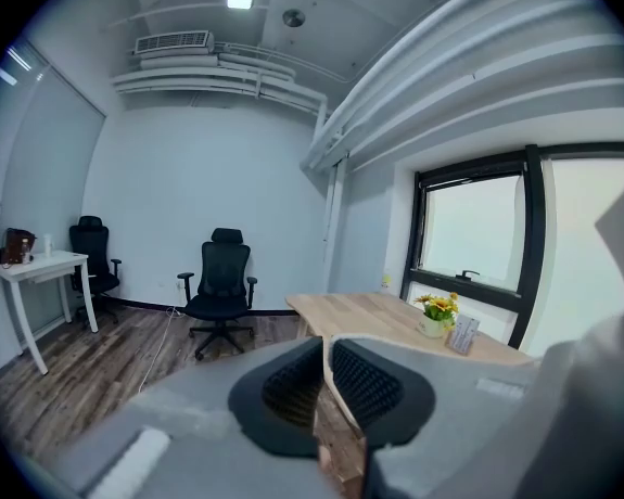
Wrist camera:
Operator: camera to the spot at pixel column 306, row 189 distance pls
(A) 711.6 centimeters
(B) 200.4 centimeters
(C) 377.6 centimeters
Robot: B
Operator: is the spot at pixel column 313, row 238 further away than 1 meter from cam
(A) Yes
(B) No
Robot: A
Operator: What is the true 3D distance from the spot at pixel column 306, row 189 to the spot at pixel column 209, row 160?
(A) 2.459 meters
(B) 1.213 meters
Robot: B
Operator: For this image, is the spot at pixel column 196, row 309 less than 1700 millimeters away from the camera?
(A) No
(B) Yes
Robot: B
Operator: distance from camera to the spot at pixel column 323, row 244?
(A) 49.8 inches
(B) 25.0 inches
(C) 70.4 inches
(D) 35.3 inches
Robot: C
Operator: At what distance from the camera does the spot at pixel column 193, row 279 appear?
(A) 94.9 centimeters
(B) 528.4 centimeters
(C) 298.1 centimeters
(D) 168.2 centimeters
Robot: D
